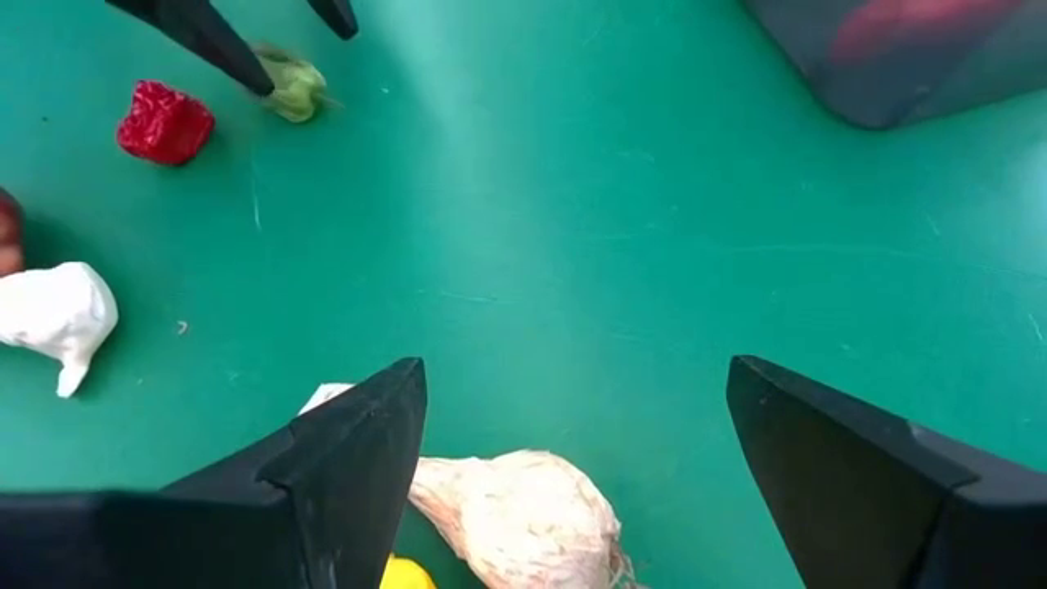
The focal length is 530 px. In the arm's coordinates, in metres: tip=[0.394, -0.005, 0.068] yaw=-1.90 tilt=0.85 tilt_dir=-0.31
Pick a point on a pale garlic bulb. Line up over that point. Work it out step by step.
Pale garlic bulb: pixel (524, 511)
Where the gripper would land: (558, 462)
Offset right in the picture: about -0.010 m
Offset up in the picture: about -0.019 m
Picture right, in the arm's axes = (cos(yaw), sin(yaw)) = (cos(-1.90), sin(-1.90)) = (-0.323, -0.946)
Picture up, in the arm's axes = (-sin(yaw), cos(yaw)) = (0.946, -0.323)
Move = offset right * picture right + offset up * picture up = -0.010 * (-0.323, -0.946) + (-0.019) * (0.946, -0.323) = (-0.015, 0.016) m
New position = tip + move = (0.394, -0.005) + (-0.015, 0.016) = (0.379, 0.011) m
Length of the move = sqrt((-0.015)^2 + 0.016^2) = 0.022 m
Already lined up (within 0.02 m)? 0.022 >= 0.02, so no
